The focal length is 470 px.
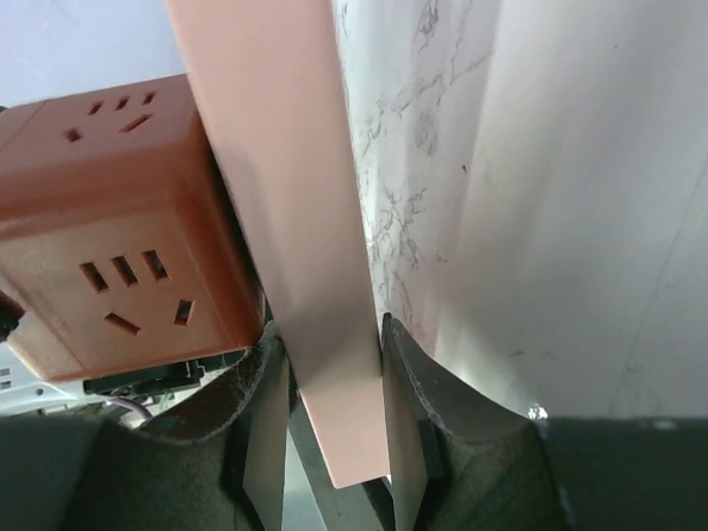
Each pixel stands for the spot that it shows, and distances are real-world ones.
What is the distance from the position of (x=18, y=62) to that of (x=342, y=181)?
62.5cm

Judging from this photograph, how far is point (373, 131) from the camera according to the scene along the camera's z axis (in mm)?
172

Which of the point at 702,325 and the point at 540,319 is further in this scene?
the point at 540,319

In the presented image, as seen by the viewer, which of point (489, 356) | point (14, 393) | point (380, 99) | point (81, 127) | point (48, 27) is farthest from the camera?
point (48, 27)

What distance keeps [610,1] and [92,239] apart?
0.10m

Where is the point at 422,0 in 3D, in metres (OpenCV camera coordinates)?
(0.019, -0.074, 0.128)

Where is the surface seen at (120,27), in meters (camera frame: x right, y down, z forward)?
(-0.285, -0.291, 0.557)

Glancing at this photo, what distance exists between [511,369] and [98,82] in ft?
2.09

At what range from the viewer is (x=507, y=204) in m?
0.11

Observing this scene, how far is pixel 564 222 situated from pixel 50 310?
0.11m

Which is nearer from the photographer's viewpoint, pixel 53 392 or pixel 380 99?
pixel 380 99

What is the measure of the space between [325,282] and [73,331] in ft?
0.19

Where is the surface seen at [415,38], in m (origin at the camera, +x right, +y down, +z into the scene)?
(0.018, -0.066, 0.135)

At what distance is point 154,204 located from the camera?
0.09m

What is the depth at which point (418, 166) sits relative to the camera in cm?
14.6

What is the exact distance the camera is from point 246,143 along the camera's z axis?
3.61 inches

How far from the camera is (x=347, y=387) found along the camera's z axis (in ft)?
0.47

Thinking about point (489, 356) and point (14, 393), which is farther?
point (14, 393)

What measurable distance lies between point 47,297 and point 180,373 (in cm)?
31.7

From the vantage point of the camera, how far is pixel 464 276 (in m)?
0.14

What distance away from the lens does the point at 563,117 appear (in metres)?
0.09

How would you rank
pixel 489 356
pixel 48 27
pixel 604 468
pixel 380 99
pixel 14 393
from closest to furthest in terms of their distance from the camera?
pixel 604 468 → pixel 489 356 → pixel 380 99 → pixel 14 393 → pixel 48 27

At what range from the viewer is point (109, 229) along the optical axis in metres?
0.09
